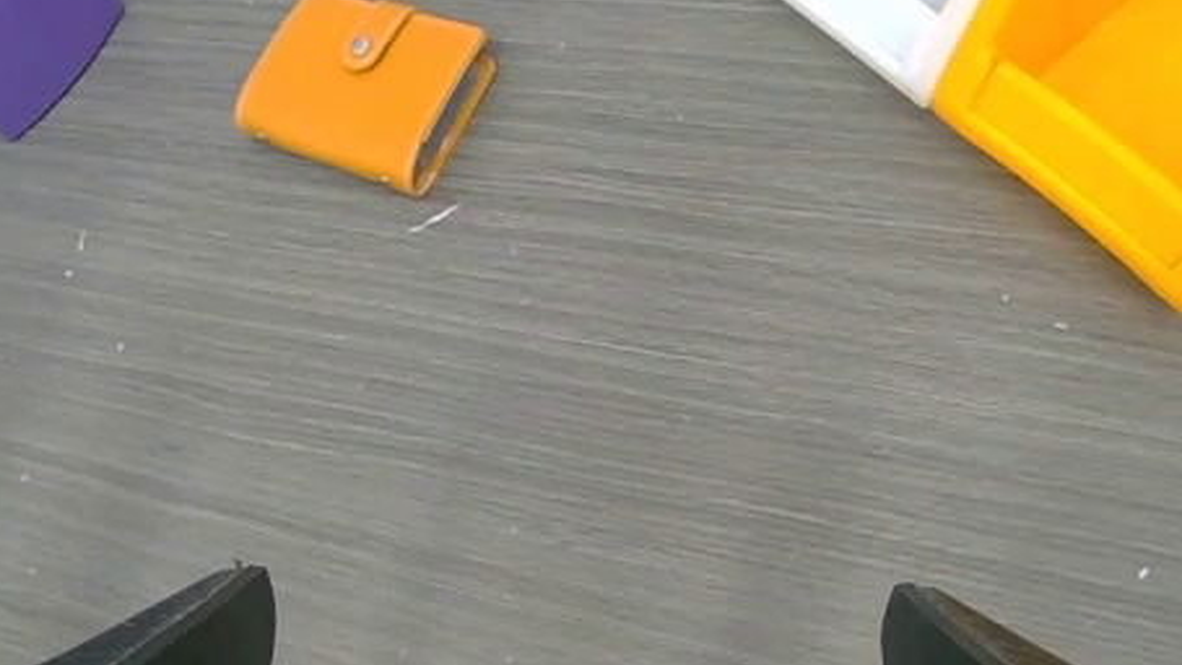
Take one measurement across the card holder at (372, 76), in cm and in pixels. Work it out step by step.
True size ≈ 7.9 cm
Edges: (338, 163), (397, 2)
Size in the image = √((397 − 338)² + (163 − 2)²) = 171 px
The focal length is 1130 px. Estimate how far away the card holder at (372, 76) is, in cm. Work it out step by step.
Distance from the camera = focal length × true size ÷ size in the image = 1130 × 7.9 ÷ 171 = 52.2 cm
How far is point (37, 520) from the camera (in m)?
0.50
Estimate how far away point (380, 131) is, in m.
0.48
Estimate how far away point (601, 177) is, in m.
0.47
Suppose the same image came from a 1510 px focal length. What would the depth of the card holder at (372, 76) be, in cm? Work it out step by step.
Distance from the camera = focal length × true size ÷ size in the image = 1510 × 7.9 ÷ 171 = 69.8 cm
